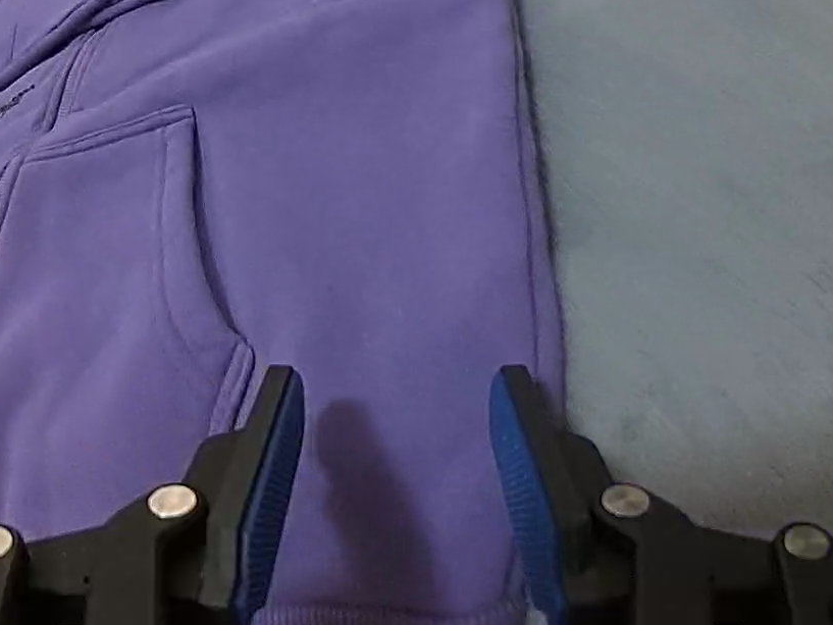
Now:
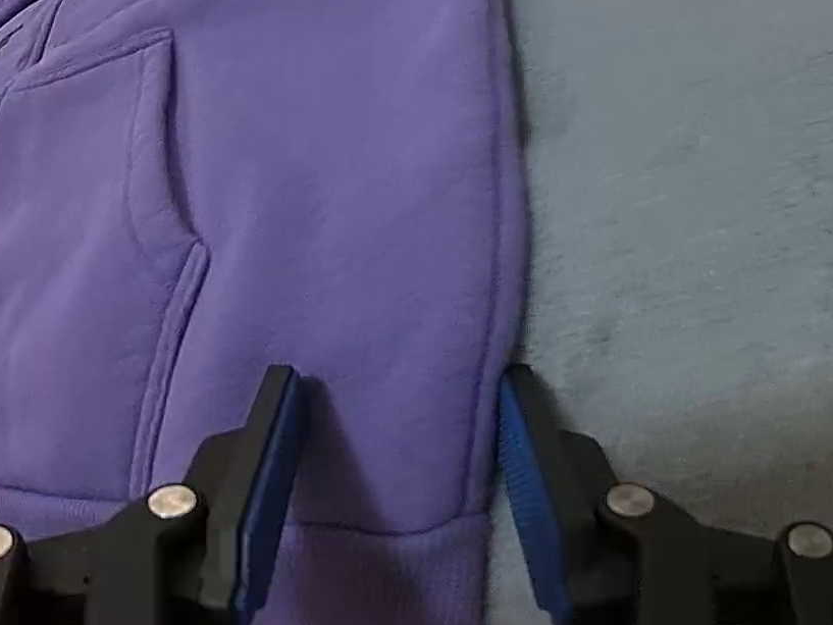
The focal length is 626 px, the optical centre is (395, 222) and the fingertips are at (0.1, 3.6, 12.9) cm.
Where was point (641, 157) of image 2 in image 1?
[663, 263]
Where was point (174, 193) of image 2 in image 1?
[212, 286]
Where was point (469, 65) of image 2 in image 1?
[500, 172]
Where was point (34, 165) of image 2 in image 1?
[58, 238]
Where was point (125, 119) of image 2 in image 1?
[152, 201]
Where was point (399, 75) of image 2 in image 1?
[430, 178]
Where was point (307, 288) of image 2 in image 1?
[354, 392]
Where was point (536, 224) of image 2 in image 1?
[567, 328]
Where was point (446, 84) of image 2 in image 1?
[478, 190]
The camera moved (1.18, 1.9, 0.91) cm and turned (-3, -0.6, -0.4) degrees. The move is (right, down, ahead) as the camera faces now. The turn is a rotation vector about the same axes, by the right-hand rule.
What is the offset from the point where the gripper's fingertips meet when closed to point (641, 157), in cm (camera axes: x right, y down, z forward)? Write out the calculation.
Match in image 1: (663, 263)
Lens distortion: too large to triangulate
Depth ~ 14.0 cm
Right of the camera ~ 5.9 cm
Down from the camera ~ -1.5 cm
Offset = (right, down, depth) - fingertips = (5.9, -1.5, 14.0) - (0.1, 3.6, 12.9) = (5.8, -5.1, 1.1) cm
Is that point where the fingertips would close? no
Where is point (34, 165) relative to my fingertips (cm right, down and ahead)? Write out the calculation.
Match in image 1: (58, 238)
Lens distortion: too large to triangulate
Depth ~ 23.6 cm
Right of the camera ~ -15.5 cm
Down from the camera ~ -2.4 cm
Offset = (right, down, depth) - fingertips = (-15.5, -2.4, 23.6) - (0.1, 3.6, 12.9) = (-15.6, -6.0, 10.7) cm
Is that point where the fingertips would close? no
